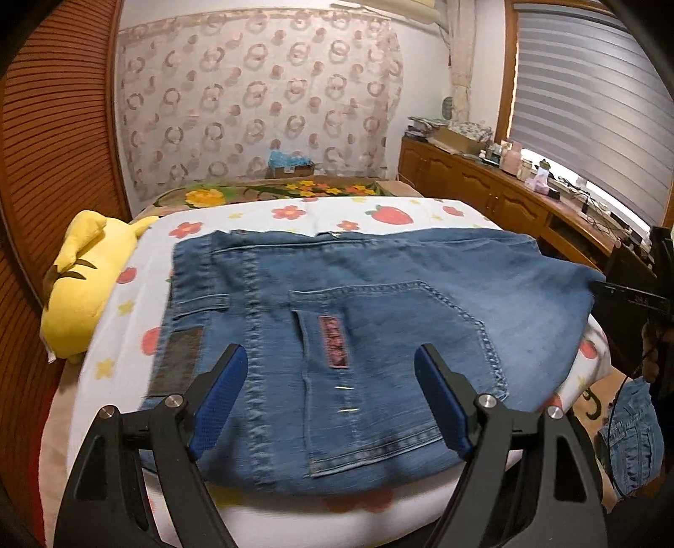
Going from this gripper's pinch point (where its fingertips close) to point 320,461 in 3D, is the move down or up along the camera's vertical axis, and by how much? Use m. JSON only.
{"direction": "down", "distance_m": 0.057}

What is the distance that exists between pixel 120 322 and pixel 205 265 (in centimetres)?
11.5

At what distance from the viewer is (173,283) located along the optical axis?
21.4 cm

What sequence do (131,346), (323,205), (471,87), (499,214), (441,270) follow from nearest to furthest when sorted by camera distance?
(131,346), (441,270), (323,205), (499,214), (471,87)

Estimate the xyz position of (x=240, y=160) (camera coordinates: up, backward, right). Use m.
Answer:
(0.940, -1.747, -0.678)

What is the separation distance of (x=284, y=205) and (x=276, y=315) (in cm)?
27.0

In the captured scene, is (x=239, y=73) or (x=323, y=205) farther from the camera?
(x=239, y=73)

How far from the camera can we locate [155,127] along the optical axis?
134.8 cm

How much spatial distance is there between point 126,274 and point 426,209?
0.51 metres

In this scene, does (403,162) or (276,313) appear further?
(403,162)

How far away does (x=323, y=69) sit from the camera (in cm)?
145.3

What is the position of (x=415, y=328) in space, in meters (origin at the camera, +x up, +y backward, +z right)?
(-0.035, -0.199, 0.068)

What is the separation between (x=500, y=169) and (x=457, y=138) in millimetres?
380

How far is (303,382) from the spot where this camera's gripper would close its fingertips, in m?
0.04

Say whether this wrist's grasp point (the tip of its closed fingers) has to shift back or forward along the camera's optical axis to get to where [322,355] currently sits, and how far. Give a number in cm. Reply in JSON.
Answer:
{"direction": "forward", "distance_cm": 4.7}

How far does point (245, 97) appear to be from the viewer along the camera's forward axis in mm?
1455

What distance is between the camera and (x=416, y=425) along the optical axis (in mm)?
132

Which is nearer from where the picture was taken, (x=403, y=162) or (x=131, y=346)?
(x=131, y=346)

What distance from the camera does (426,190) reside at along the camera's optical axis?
184.1 cm

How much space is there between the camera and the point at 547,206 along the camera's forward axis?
0.91 meters

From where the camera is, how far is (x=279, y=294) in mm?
215

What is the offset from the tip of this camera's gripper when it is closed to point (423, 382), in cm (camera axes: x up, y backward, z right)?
(-0.6, 3.2, 3.9)

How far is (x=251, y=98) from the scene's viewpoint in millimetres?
1472

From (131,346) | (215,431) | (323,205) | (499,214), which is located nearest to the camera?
(215,431)

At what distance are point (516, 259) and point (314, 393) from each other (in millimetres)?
331

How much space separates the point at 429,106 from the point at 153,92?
226.4 cm

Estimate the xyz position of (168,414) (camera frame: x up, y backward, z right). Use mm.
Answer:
(-39, -61, -49)
